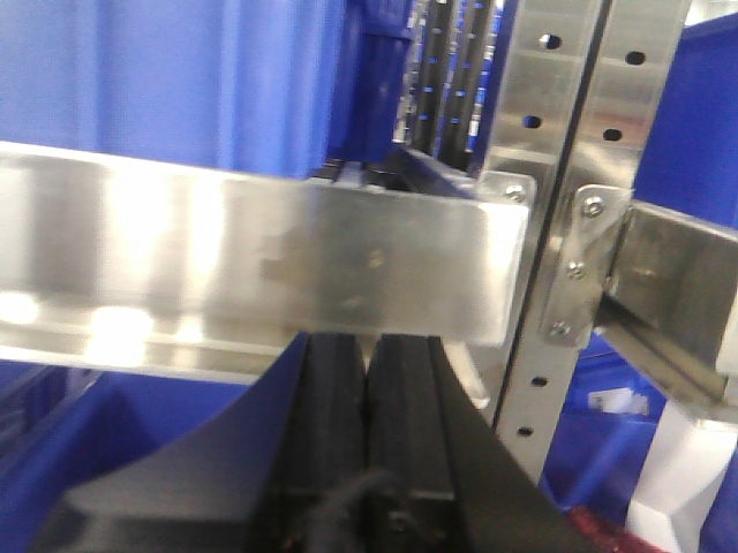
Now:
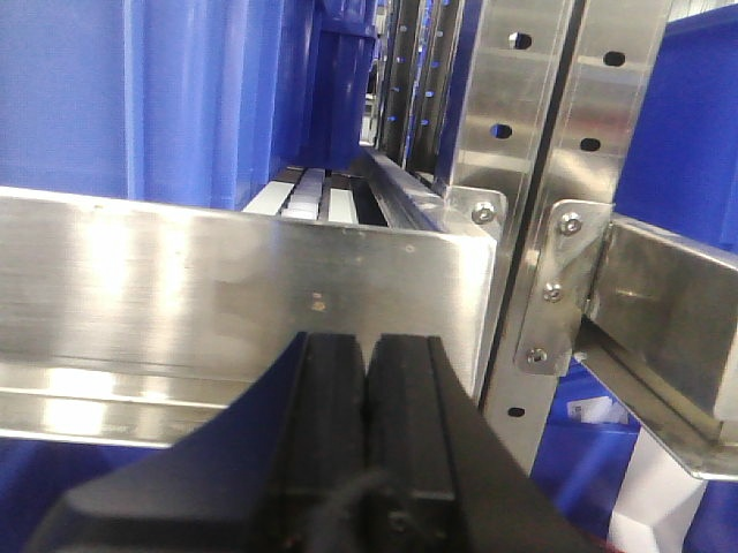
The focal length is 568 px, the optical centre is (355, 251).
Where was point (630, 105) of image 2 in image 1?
[649, 99]
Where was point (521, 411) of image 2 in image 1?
[544, 382]
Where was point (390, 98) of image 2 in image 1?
[422, 98]
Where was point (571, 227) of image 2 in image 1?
[593, 210]
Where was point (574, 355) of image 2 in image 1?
[594, 329]
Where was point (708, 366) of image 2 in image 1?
[712, 328]
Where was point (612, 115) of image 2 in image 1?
[633, 108]
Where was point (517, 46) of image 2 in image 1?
[547, 46]
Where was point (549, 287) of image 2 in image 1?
[573, 265]
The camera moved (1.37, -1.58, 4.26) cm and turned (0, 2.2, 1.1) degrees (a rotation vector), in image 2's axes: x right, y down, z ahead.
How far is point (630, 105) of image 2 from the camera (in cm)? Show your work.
Same point in image 1: (649, 99)
Lens distortion: small
Corrected for the turn = (649, 99) rotated by (0, -2.2, -1.1) degrees = (619, 97)
Parallax in x = 619 - 630 = -11 px
Pixels from centre = 619 - 355 = 264 px
Depth = (focal length * move right - pixels from centre * move ahead) / parallax = (568 * 1.37 - 264 * 4.26) / (-11) = (778.16 - 1124.64) / (-11) = -346.48 / (-11) = 31.5 cm
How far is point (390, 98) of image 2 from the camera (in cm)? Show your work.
Same point in image 1: (422, 98)
Lens distortion: small
Corrected for the turn = (422, 98) rotated by (0, -2.2, -1.1) degrees = (397, 98)
Parallax in x = 397 - 390 = 7 px, too small to triangulate
Estimated depth ≈ 83.6 cm
